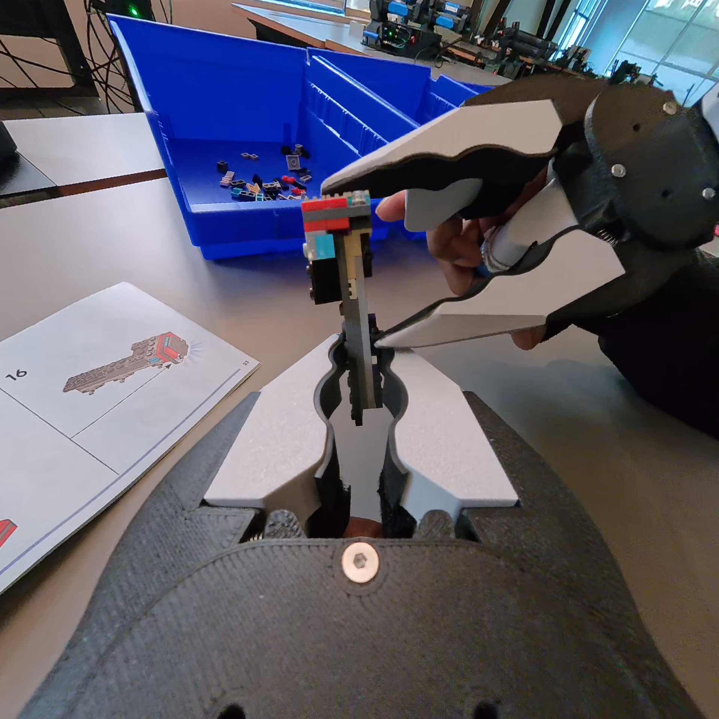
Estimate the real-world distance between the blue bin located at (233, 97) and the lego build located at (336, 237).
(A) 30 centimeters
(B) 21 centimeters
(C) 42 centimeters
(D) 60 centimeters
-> C
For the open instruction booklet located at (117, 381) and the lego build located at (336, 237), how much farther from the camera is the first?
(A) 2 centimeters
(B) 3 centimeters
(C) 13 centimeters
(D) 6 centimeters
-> D
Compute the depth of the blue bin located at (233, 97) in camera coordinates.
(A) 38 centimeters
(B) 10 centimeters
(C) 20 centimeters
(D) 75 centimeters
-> A
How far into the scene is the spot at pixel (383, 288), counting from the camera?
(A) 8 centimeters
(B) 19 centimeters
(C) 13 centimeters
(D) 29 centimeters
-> D
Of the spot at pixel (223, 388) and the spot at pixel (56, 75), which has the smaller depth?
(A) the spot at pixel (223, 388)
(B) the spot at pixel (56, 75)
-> A
